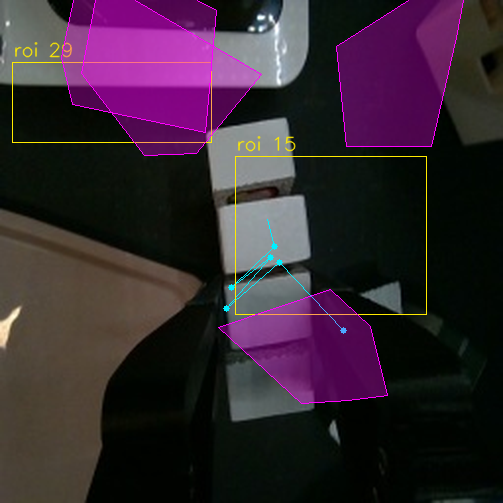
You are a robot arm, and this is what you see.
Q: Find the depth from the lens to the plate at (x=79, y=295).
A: 0.170 meters, roughly.
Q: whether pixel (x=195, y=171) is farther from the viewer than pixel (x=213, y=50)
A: yes
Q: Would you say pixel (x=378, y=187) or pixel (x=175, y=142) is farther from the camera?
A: Pixel (x=378, y=187) sits farther back.
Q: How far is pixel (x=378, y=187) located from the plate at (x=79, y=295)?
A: Close to 0.187 meters.
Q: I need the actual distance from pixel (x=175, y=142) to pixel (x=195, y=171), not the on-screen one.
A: roughly 0.016 meters
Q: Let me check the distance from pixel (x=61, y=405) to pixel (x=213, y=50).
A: approx 0.165 meters
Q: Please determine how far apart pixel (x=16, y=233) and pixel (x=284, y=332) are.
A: Approximately 0.142 meters.
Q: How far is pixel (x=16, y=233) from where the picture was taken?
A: It's roughly 0.157 meters from the lens.
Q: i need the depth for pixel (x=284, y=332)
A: The depth is 0.116 meters.
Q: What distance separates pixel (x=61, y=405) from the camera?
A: Looks like 0.173 meters.
